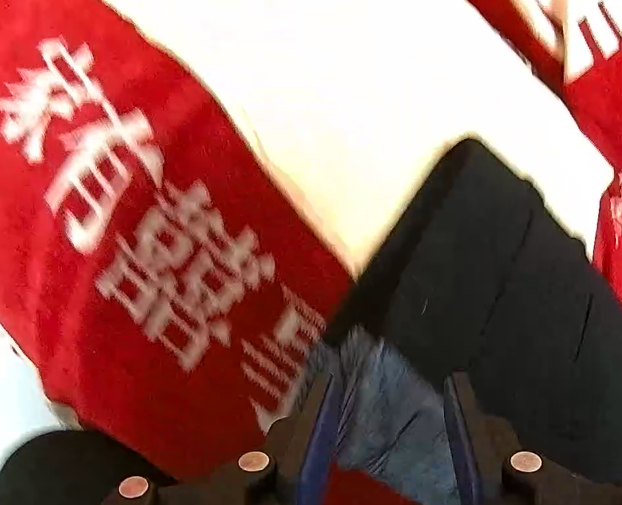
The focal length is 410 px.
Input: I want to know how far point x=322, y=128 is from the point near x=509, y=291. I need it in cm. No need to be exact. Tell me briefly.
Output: About 12 centimeters, straight-line.
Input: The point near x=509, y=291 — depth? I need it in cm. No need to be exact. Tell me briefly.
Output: Around 18 centimeters.
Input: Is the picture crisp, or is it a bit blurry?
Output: It's a bit blurry, and the pale surface looks overexposed.
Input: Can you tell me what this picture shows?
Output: A gripper reaches down over a pale surface with a black folded cloth, a bluish-grey piece of fabric between its jaws, and red cloth with white characters on it.
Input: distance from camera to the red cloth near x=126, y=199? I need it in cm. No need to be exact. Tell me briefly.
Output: Depth: 17 centimeters.
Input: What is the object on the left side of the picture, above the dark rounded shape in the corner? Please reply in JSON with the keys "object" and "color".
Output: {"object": "cloth with white characters", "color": "red"}
